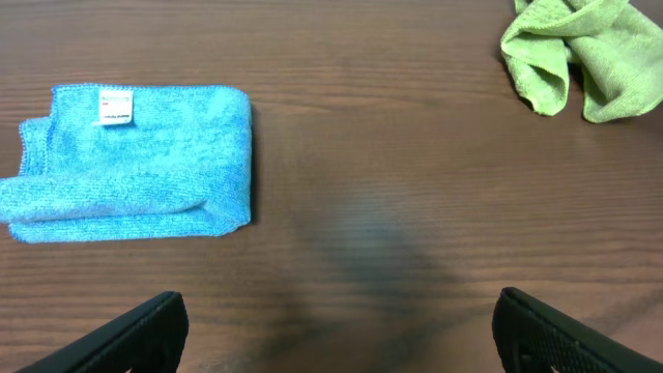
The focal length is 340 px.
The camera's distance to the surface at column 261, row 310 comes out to 20.0cm.
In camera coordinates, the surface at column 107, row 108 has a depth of 24.3cm.
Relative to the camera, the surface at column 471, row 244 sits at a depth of 22.7cm.
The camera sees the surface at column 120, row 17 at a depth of 39.9cm.
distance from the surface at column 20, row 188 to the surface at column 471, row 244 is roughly 28.2cm
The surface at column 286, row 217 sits 23.8cm from the camera.
